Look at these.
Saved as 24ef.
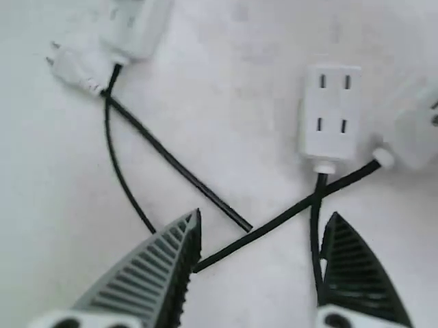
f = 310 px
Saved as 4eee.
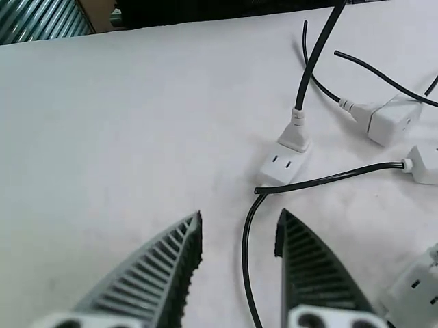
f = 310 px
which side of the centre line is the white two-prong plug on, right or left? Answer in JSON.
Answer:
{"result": "right"}
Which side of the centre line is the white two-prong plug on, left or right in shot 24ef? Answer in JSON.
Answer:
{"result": "left"}
